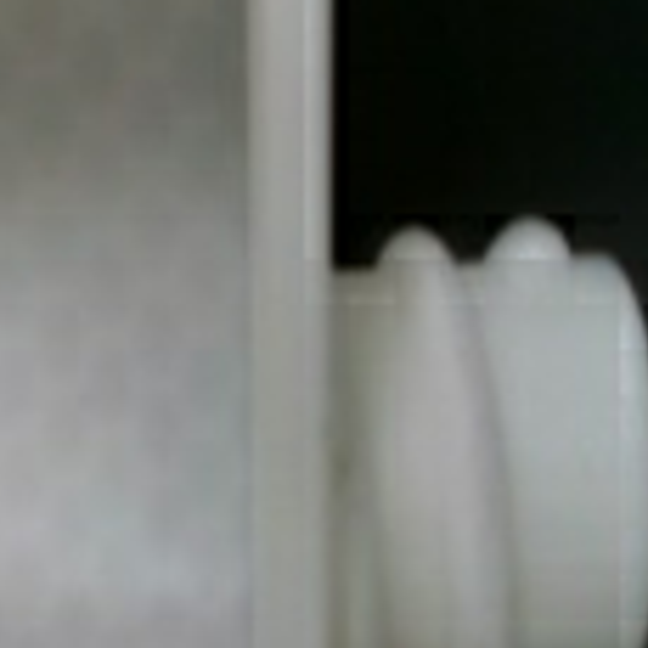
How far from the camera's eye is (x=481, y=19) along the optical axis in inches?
3.94

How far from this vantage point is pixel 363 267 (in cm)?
10.3

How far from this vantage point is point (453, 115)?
101mm

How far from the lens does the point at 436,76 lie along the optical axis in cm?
10.1

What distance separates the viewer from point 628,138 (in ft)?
0.341

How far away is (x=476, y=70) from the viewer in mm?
101

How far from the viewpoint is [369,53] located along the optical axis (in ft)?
0.326

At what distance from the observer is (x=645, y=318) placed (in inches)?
4.22
